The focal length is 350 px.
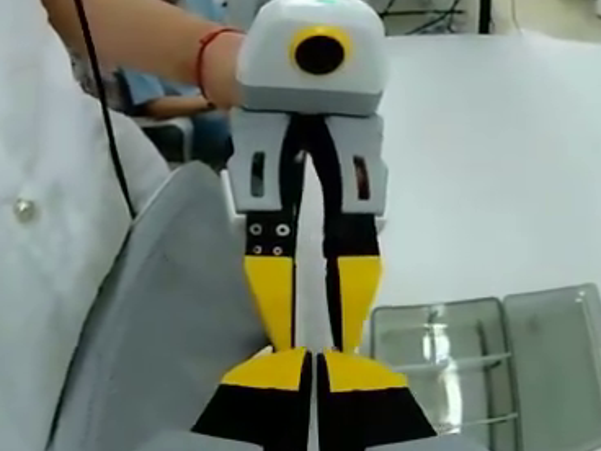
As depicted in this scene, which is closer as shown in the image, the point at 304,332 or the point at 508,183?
the point at 304,332

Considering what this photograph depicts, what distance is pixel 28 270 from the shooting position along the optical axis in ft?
0.470

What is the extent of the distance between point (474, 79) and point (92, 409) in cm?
67.9

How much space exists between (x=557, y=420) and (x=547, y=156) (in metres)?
0.348

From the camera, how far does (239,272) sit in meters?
0.335

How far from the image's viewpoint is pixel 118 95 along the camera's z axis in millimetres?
944

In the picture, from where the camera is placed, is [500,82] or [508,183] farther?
[500,82]

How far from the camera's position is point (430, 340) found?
11.45 inches

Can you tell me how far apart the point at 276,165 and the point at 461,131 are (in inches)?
15.07

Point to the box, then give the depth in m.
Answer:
(445, 375), 0.270 m

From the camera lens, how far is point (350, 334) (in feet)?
0.466

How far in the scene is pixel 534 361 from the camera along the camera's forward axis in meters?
0.230

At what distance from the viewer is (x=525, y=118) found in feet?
1.430

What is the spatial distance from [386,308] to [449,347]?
0.079 metres

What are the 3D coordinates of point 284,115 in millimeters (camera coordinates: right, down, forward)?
(-9, -58, 177)

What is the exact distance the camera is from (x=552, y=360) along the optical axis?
0.744 feet

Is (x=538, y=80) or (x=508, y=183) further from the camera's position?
(x=538, y=80)

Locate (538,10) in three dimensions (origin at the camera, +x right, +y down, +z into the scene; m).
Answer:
(2.262, -2.002, 2.229)
